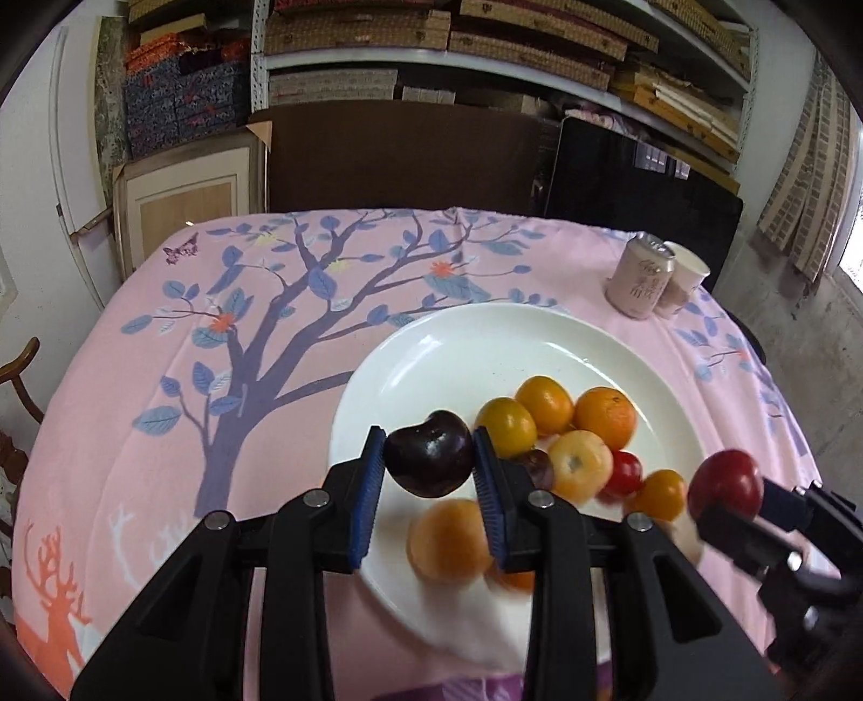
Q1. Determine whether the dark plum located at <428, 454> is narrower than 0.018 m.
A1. No

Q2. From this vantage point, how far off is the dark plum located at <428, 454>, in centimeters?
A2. Around 10.5 cm

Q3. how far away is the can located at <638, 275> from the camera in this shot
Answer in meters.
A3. Around 0.306 m

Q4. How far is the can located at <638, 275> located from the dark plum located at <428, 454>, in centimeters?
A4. Around 33.2 cm

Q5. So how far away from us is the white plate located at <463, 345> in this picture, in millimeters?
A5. Around 247 mm

